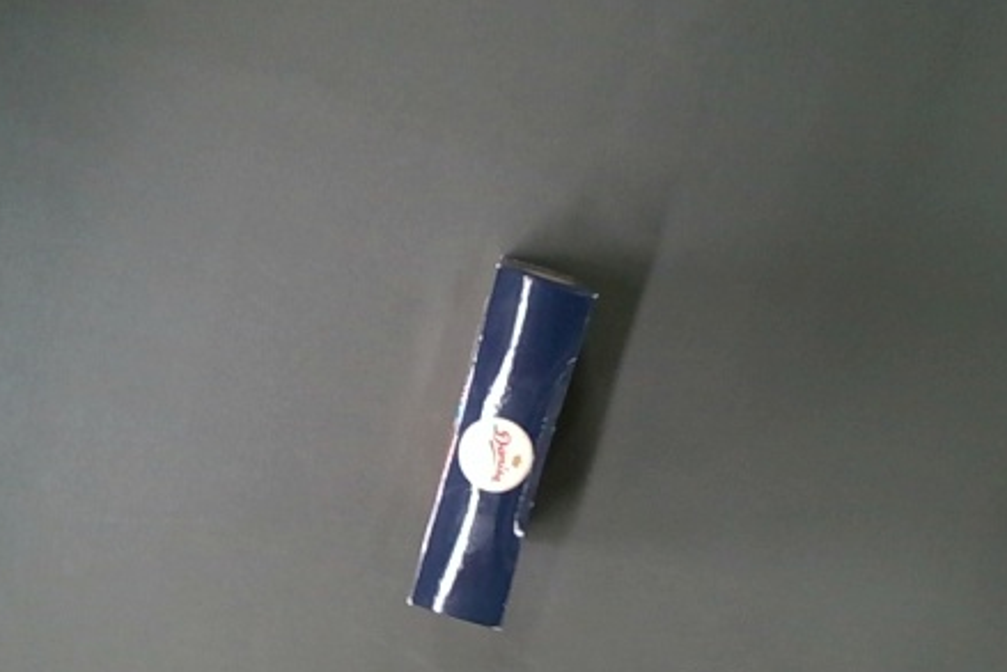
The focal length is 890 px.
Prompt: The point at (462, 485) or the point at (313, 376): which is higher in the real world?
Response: The point at (462, 485)

